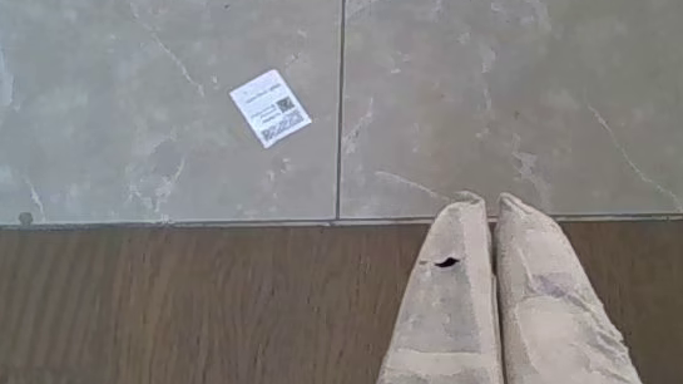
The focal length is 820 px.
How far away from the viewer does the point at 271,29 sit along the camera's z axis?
2.781 ft

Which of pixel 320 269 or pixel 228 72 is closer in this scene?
pixel 320 269

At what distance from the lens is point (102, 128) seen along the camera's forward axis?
2.666 ft

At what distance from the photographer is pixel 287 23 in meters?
0.85

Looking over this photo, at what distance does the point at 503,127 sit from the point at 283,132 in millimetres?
210

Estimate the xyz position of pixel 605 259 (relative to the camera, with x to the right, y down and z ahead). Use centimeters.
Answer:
(23.6, 6.0, 71.1)

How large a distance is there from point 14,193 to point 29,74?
0.13 meters

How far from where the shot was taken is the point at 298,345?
0.70 m

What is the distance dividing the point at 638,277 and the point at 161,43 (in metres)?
0.52

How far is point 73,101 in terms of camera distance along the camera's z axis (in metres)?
0.83

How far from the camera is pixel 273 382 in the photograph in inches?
27.23

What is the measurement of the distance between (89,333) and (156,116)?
0.723ft

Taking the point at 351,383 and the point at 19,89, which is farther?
the point at 19,89

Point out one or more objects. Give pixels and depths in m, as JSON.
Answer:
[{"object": "label", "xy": [268, 108], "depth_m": 0.808}]

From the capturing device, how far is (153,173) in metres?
0.79

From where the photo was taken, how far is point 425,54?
2.692 ft

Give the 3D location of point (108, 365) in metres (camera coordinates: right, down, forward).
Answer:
(-0.201, 0.151, 0.710)

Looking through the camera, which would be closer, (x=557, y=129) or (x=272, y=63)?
(x=557, y=129)
